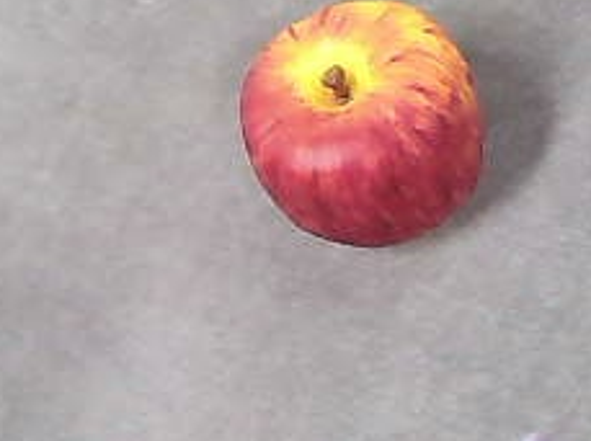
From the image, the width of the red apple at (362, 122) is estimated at 7.1 centimetres.
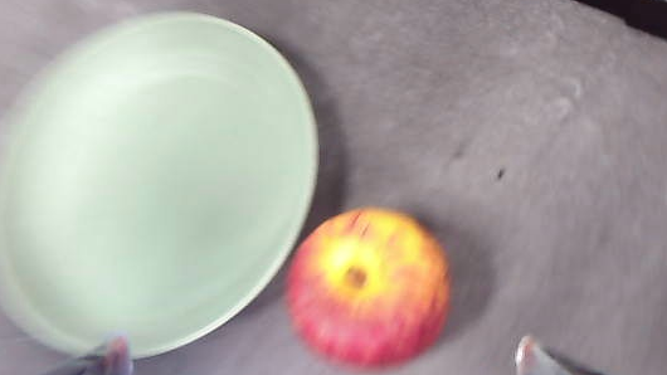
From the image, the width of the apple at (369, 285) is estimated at 6.9 centimetres.
